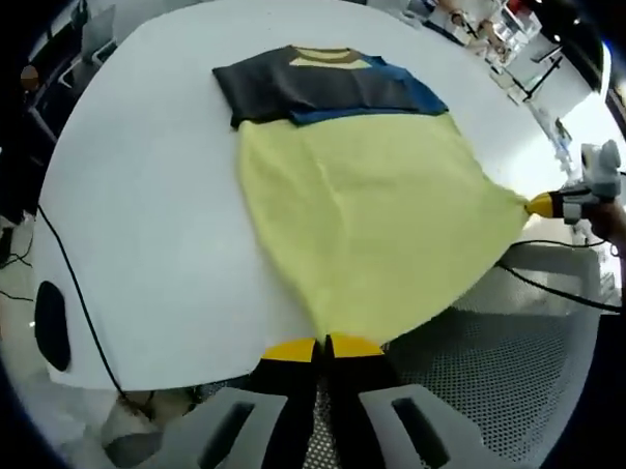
Query: Range to the surface at (174, 336)? A rough figure will do.
Result: 14 centimetres
Query: What's the range from the camera to the surface at (358, 260)? A rough figure will do.
Result: 18 centimetres
Query: Which is farther out, the surface at (335, 280) or the surface at (437, 153)?
Result: the surface at (437, 153)
